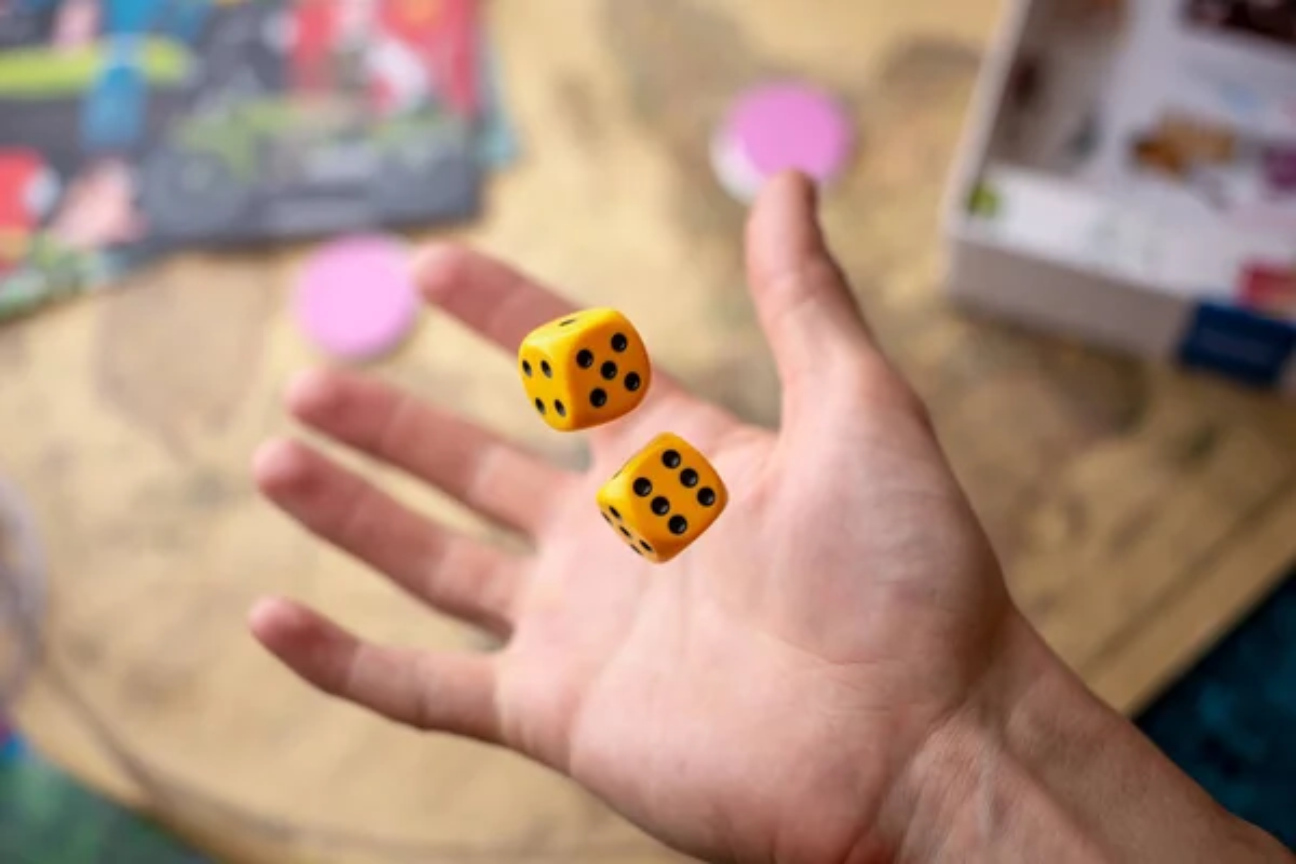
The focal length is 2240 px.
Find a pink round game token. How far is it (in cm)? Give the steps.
Location: (783, 137)
Edge pixels: (711, 154), (849, 122)
Size in pixels = √((849 − 711)² + (154 − 122)²) = 142 px
True size ≈ 3.5 cm
Depth = focal length × true size / size in pixels = 2240 × 3.5 / 142 = 55.2 cm
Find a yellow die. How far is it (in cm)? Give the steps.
Location: (584, 370)
Edge pixels: (523, 385), (646, 353)
Size in pixels = √((646 − 523)² + (385 − 353)²) = 127 px
True size ≈ 2.1 cm
Depth = focal length × true size / size in pixels = 2240 × 2.1 / 127 = 37.0 cm
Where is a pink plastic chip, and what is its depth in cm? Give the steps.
Location: (357, 297)
Edge pixels: (327, 353), (389, 238)
Size in pixels = √((389 − 327)² + (353 − 238)²) = 131 px
True size ≈ 3.2 cm
Depth = focal length × true size / size in pixels = 2240 × 3.2 / 131 = 54.7 cm
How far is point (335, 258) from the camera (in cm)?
54.8
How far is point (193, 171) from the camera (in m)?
0.558
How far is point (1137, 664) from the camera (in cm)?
50.0
